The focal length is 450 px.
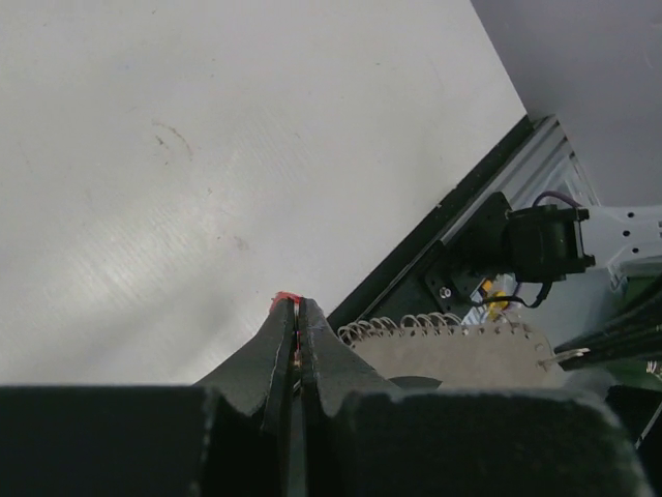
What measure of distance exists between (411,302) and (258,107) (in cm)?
27.5

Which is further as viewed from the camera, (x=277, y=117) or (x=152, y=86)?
(x=277, y=117)

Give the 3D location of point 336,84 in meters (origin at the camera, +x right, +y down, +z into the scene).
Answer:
(0.005, -0.182, 0.500)

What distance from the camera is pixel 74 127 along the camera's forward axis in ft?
1.156

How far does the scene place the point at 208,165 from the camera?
41.2 centimetres

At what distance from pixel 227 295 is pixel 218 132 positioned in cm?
15.4

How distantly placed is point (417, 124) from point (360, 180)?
12.1cm

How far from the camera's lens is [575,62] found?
26.51 inches

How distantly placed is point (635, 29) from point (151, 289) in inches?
26.74

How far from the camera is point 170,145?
394 millimetres

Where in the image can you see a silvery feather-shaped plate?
(451, 357)

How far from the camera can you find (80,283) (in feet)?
1.128

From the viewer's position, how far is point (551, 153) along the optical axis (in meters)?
0.709

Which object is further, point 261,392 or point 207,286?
point 207,286

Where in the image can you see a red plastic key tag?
(297, 300)

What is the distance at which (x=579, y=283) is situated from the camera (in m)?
0.715

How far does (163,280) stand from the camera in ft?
1.246

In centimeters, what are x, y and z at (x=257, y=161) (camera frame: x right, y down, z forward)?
(-7.3, -8.6, 43.9)

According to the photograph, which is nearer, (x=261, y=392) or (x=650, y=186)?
(x=261, y=392)
